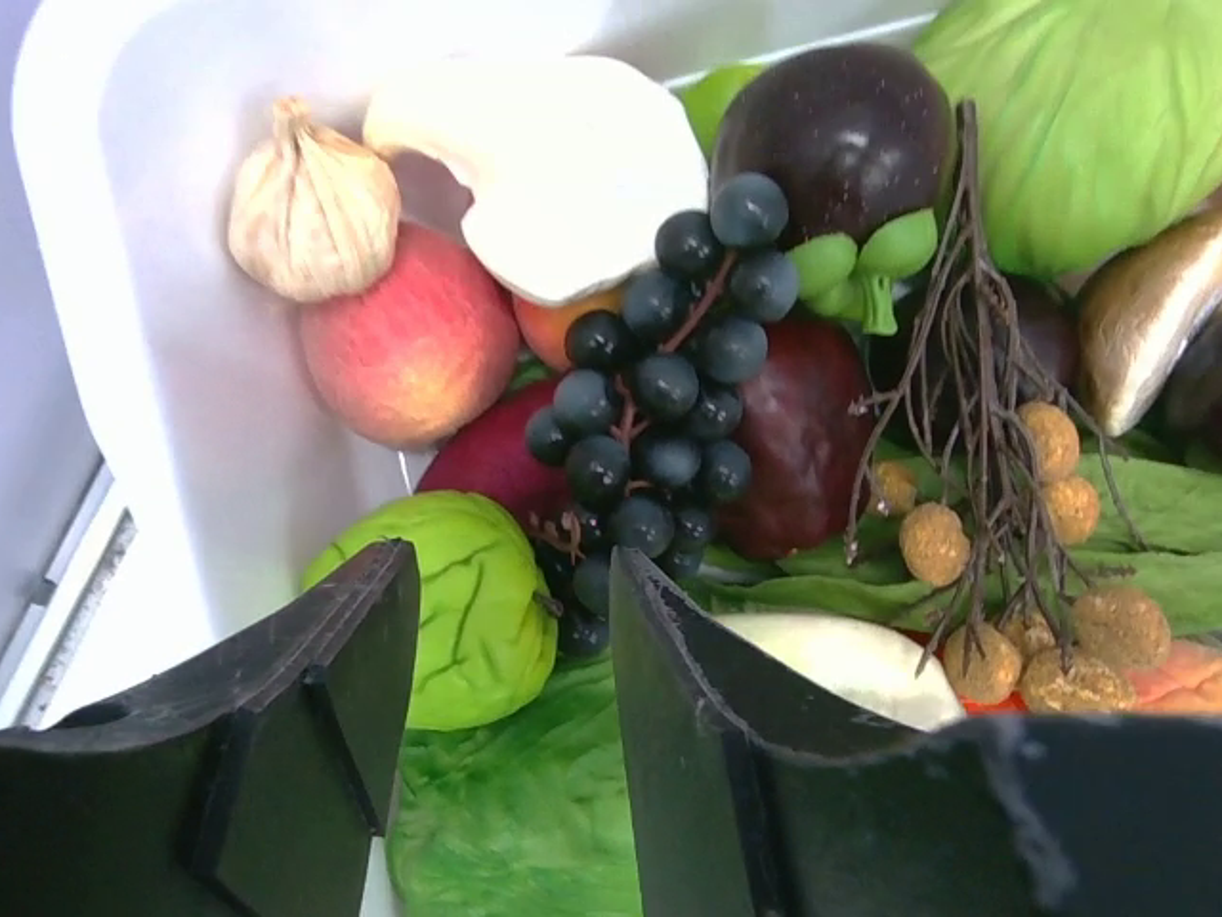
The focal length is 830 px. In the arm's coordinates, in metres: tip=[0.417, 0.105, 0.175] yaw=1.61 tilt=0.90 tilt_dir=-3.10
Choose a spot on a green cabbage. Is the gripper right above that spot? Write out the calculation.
Green cabbage: at (487, 631)
Going straight down, the gripper lands at: (525, 531)
Error right in the image ≈ -0.009 m
Error up in the image ≈ -0.025 m
Image right, in the arm's axes = (cos(yaw), sin(yaw)) = (cos(1.61), sin(1.61)) = (-0.039, 0.999)
Image up, in the arm's axes = (-sin(yaw), cos(yaw)) = (-0.999, -0.039)
Move = error right × image right + error up × image up = -0.009 × (-0.039, 0.999) + (-0.025) × (-0.999, -0.039) = (0.025, -0.008) m
New position = tip + move = (0.417, 0.105) + (0.025, -0.008) = (0.442, 0.097) m
Distance to move = √(0.025² + (-0.008)²) = 0.026 m
Lined up (within 0.02 m)? 0.026 ≥ 0.02, so no
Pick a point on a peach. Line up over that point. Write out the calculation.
Peach: at (409, 344)
Going straight down, the gripper lands at: (525, 531)
Error right in the image ≈ -0.035 m
Error up in the image ≈ 0.054 m
Image right, in the arm's axes = (cos(yaw), sin(yaw)) = (cos(1.61), sin(1.61)) = (-0.039, 0.999)
Image up, in the arm's axes = (-sin(yaw), cos(yaw)) = (-0.999, -0.039)
Move = error right × image right + error up × image up = -0.035 × (-0.039, 0.999) + 0.054 × (-0.999, -0.039) = (-0.053, -0.037) m
New position = tip + move = (0.417, 0.105) + (-0.053, -0.037) = (0.364, 0.068) m
Distance to move = √((-0.053)² + (-0.037)²) = 0.065 m
Already lined up (within 0.02 m)? 0.065 ≥ 0.02, so no
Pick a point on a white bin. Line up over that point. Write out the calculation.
White bin: at (151, 77)
Going straight down, the gripper lands at: (525, 531)
Error right in the image ≈ -0.082 m
Error up in the image ≈ 0.104 m
Image right, in the arm's axes = (cos(yaw), sin(yaw)) = (cos(1.61), sin(1.61)) = (-0.039, 0.999)
Image up, in the arm's axes = (-sin(yaw), cos(yaw)) = (-0.999, -0.039)
Move = error right × image right + error up × image up = -0.082 × (-0.039, 0.999) + 0.104 × (-0.999, -0.039) = (-0.101, -0.086) m
New position = tip + move = (0.417, 0.105) + (-0.101, -0.086) = (0.316, 0.019) m
Distance to move = √((-0.101)² + (-0.086)²) = 0.133 m
Already lined up (within 0.02 m)? 0.133 ≥ 0.02, so no
